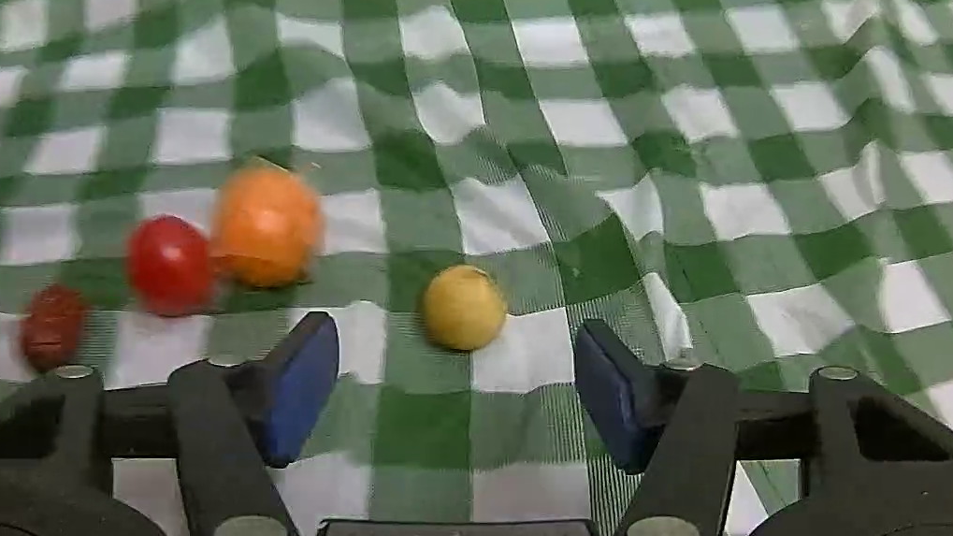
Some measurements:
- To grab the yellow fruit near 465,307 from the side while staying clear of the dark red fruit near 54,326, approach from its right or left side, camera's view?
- Right
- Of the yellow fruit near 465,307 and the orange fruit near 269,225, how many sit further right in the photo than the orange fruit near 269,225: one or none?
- One
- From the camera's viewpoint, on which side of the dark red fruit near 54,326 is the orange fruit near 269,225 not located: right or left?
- Left
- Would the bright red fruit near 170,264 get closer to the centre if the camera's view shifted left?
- Yes
